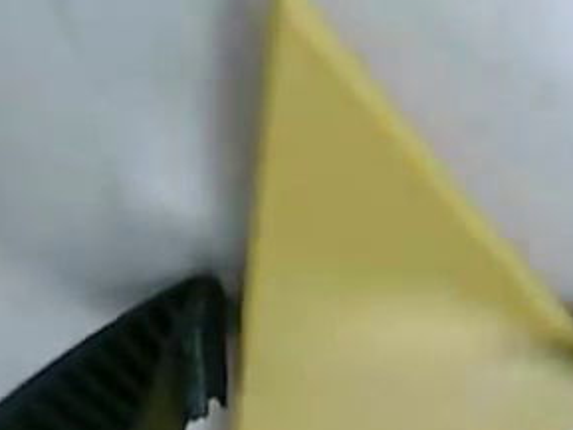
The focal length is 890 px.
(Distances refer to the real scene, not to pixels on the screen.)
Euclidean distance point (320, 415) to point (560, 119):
5 centimeters
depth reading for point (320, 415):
13 centimeters
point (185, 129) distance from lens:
11 centimeters
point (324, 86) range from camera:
11 centimeters
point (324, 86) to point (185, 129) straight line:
2 centimeters
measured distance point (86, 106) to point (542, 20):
6 centimeters
